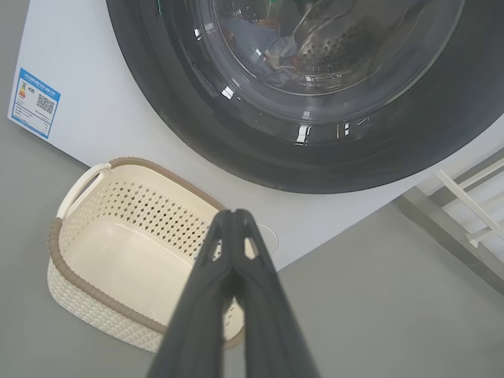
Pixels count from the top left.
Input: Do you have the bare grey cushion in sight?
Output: no
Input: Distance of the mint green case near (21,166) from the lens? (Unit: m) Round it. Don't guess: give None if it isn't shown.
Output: None
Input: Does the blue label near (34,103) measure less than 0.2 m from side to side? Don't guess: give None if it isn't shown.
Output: yes
